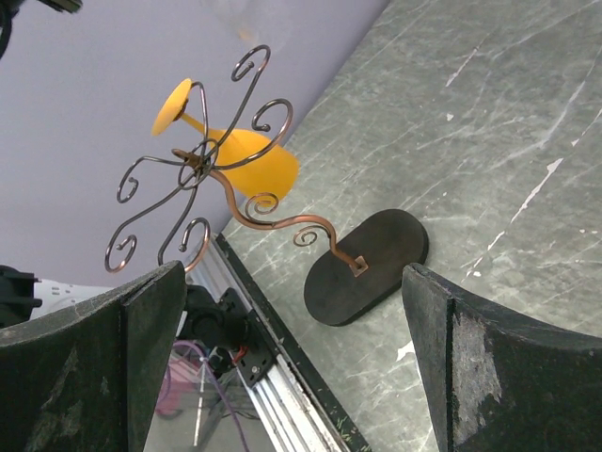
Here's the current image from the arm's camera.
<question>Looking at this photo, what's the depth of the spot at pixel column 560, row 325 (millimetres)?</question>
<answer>389 mm</answer>
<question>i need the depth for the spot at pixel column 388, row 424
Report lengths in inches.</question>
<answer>18.1 in</answer>
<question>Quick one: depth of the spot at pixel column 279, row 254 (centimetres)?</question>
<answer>70.2 cm</answer>
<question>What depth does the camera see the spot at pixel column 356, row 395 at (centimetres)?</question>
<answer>50.1 cm</answer>
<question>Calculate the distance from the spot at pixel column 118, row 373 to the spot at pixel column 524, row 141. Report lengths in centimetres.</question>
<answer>54.1 cm</answer>
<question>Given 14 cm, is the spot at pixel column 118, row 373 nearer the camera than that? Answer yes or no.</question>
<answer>yes</answer>
